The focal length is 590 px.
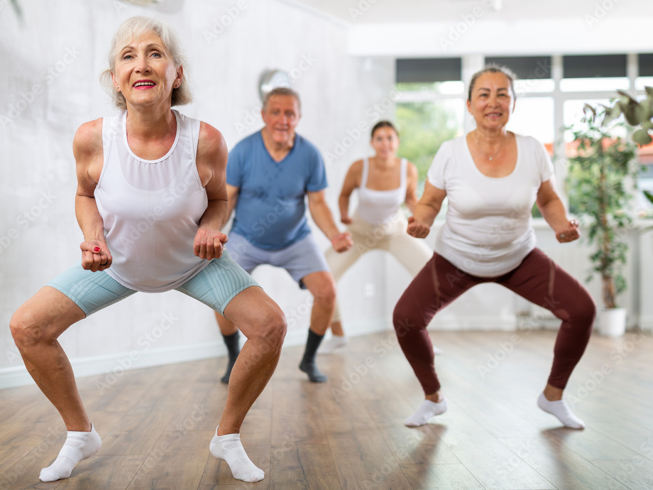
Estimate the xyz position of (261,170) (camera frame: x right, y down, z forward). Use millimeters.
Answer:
(-327, -377, 2979)

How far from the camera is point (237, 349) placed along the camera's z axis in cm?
312

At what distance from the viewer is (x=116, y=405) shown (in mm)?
2689

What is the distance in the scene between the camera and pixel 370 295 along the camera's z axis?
17.2ft

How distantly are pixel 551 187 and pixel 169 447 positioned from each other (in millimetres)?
1759

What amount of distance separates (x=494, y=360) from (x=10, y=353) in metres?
2.88

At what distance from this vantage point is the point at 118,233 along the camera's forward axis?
68.5 inches

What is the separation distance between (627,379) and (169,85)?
2894 mm

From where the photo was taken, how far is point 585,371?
3458 millimetres

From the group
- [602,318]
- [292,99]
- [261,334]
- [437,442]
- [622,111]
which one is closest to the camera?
[622,111]

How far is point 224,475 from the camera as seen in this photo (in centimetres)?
179

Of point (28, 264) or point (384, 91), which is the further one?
point (384, 91)

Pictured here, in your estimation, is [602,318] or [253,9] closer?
[253,9]

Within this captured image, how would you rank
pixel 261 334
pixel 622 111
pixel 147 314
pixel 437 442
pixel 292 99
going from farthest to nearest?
pixel 147 314, pixel 292 99, pixel 437 442, pixel 261 334, pixel 622 111

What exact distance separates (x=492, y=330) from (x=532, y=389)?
7.51 ft

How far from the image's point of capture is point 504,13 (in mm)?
5191

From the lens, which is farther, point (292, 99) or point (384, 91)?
point (384, 91)

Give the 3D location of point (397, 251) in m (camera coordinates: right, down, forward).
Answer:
(0.47, 0.04, 3.98)

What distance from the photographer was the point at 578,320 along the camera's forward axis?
7.44 feet

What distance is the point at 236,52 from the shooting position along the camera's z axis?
4.16 metres

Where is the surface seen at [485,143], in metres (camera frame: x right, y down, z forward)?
(0.63, -0.40, 2.37)

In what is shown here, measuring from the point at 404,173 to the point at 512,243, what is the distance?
1824 mm

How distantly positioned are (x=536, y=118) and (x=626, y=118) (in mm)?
4656
